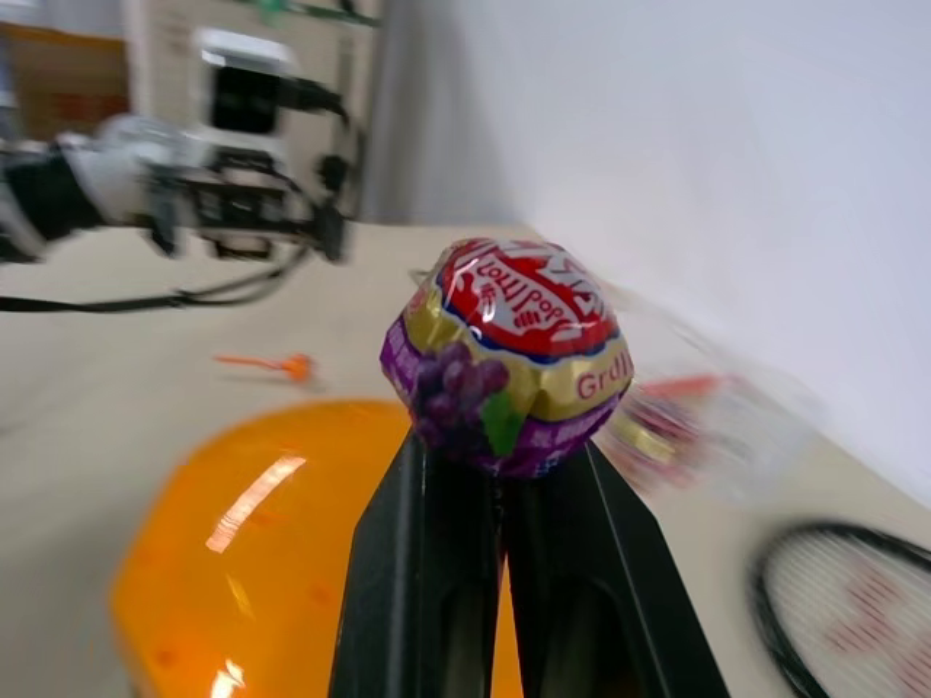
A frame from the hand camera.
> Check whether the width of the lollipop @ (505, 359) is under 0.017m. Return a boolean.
false
